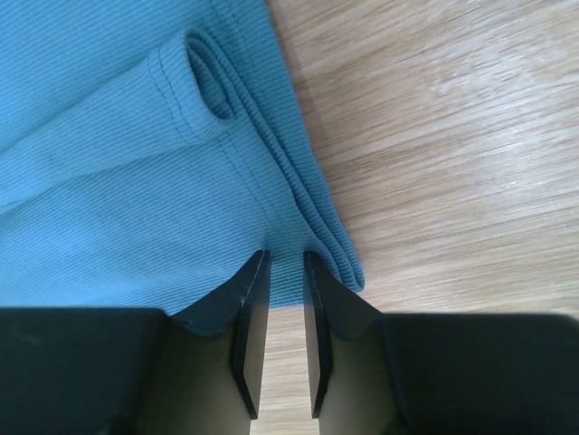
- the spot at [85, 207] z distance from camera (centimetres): 16
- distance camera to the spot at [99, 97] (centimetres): 13
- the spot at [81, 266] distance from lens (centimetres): 18
